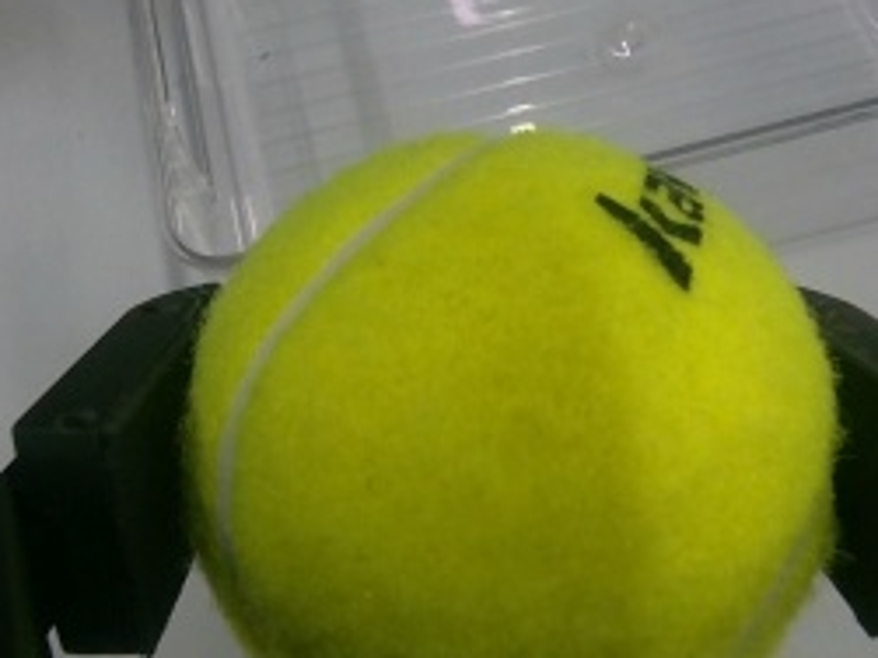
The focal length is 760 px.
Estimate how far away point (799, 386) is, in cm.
7.2
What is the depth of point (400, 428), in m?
0.065
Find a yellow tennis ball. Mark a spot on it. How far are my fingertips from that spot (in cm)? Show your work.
Where the fingertips would meet: pixel (489, 393), depth ≈ 11.2 cm
Yellow tennis ball: pixel (508, 432), depth ≈ 6.4 cm
Forward = object depth - fingertip depth = 6.4 - 11.2 = -4.8 cm
Right of the fingertips ≈ -0.2 cm
Down from the fingertips ≈ 0.0 cm
Straight-line distance = sqrt(forward^2 + right^2 + down^2) = sqrt((-4.8)^2 + (-0.2)^2 + 0.0^2) = 4.8 cm
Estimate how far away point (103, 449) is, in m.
0.069
